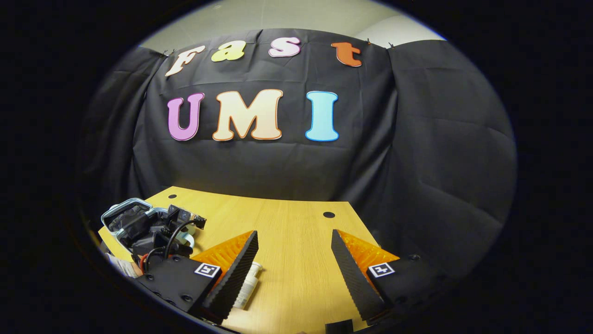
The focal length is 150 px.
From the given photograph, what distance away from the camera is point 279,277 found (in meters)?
0.318

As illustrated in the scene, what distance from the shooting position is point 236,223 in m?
0.576

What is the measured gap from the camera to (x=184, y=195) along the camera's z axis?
2.394 ft

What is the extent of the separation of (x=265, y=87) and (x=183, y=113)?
0.559 metres

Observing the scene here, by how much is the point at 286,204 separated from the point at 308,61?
3.174 feet

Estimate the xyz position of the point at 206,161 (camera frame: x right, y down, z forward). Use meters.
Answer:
(-0.530, -0.066, 0.758)

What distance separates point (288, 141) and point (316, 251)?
599mm

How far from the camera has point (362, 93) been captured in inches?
27.59

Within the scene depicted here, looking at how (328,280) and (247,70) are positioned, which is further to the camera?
(247,70)

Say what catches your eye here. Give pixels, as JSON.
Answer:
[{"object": "pump bottle", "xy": [248, 285]}, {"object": "open suitcase", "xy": [122, 214]}]

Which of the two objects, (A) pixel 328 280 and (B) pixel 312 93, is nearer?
(A) pixel 328 280

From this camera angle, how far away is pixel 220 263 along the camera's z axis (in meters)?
0.076

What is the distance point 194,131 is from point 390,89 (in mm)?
1271

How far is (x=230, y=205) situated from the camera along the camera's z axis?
0.716 meters

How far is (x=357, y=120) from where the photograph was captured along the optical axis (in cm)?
73.2

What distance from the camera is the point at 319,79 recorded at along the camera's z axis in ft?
2.264

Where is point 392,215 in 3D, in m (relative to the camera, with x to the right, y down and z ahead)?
(0.600, 0.313, 0.753)

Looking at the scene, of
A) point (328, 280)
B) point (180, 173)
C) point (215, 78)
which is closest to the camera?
point (328, 280)
